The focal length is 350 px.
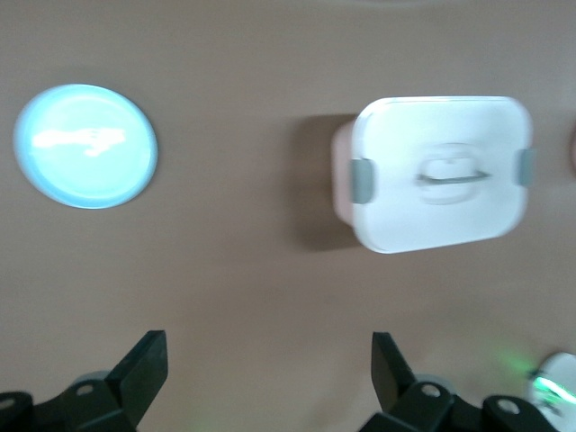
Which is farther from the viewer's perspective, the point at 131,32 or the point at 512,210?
the point at 512,210

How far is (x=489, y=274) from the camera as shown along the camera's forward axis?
0.826 m

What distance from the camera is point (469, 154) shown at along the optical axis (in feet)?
1.843

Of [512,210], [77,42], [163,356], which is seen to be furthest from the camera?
[512,210]

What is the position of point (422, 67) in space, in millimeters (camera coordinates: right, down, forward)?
(259, -301, 683)

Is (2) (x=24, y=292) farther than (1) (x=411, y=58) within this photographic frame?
No

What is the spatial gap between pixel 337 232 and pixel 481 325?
0.466 m

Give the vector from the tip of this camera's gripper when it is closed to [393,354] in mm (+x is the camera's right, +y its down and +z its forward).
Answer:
(48, -13, -37)

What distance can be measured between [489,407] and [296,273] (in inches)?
23.16

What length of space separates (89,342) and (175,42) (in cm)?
52.1

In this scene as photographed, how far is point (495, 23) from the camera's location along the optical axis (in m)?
0.714

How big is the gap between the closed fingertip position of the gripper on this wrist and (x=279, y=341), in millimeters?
563

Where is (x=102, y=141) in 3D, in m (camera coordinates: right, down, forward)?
(-0.295, -0.122, 0.541)

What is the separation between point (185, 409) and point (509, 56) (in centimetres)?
98.2

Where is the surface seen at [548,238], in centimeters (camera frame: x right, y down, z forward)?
(64.3, 4.5, 86.2)

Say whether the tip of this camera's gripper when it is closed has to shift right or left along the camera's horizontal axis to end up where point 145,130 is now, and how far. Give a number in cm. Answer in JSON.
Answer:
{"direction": "left", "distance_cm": 21.9}

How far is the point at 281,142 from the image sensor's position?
0.629m

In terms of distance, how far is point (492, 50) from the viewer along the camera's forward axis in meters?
0.723

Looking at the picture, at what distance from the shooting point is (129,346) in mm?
614

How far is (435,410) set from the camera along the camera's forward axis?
0.095 m

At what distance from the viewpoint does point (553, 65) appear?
2.540 feet

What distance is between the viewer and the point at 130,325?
23.96 inches

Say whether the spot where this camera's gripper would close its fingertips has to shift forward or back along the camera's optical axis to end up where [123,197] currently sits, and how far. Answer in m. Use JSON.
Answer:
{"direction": "forward", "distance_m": 0.392}

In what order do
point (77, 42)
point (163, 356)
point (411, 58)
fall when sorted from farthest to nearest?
point (411, 58) → point (77, 42) → point (163, 356)

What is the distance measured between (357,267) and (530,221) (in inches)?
18.41

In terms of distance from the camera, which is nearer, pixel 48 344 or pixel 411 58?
pixel 48 344

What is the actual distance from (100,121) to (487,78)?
0.751 metres
